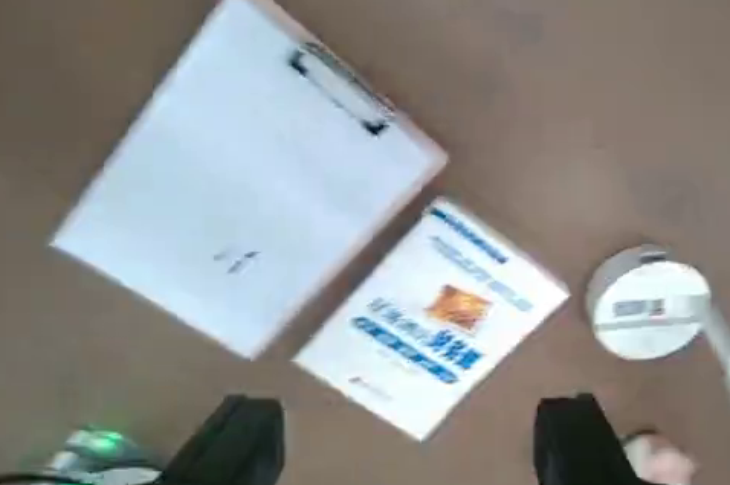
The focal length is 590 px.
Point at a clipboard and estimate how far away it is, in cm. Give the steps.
Pixel: (264, 162)
Endpoints: (145, 108), (337, 274)
Size in pixels = √((337 − 145)² + (274 − 108)²) = 254 px
True size ≈ 22.4 cm
Depth = focal length × true size ÷ size in pixels = 590 × 22.4 ÷ 254 = 52.0 cm
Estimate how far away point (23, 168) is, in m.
0.518
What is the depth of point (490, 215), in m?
0.568
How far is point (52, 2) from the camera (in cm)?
46.1
